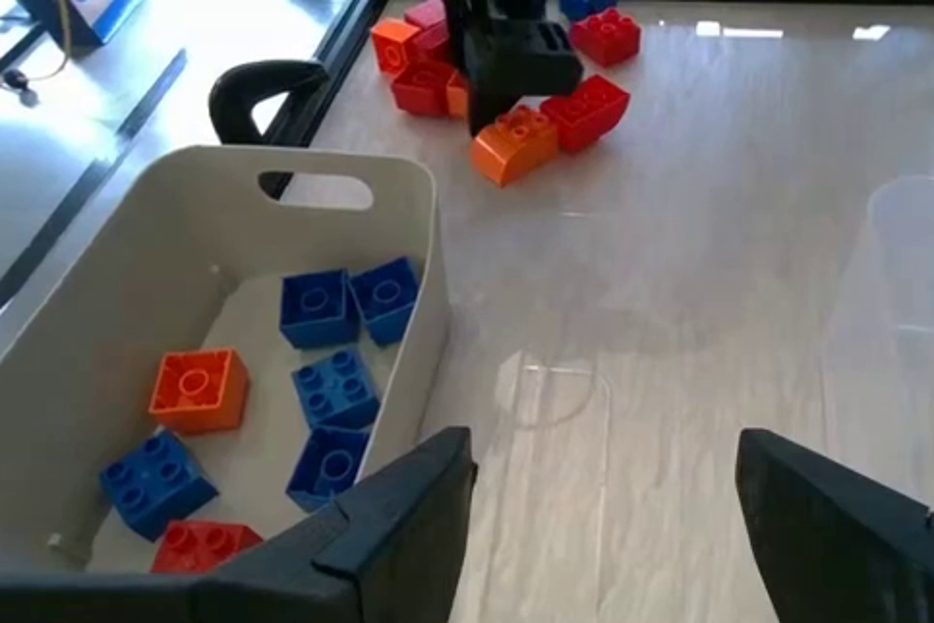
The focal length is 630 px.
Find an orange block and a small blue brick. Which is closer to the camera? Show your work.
Orange block: at (202, 376), depth: about 28.5 cm
Small blue brick: at (159, 490), depth: about 25.5 cm
Comparison: 25.5 < 28.5
Answer: small blue brick
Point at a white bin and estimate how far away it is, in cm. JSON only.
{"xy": [171, 287], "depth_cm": 29.7}
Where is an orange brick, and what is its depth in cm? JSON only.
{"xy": [395, 31], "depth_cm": 42.8}
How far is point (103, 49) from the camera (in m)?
2.209
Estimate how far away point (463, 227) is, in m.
0.362
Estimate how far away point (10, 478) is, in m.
0.227
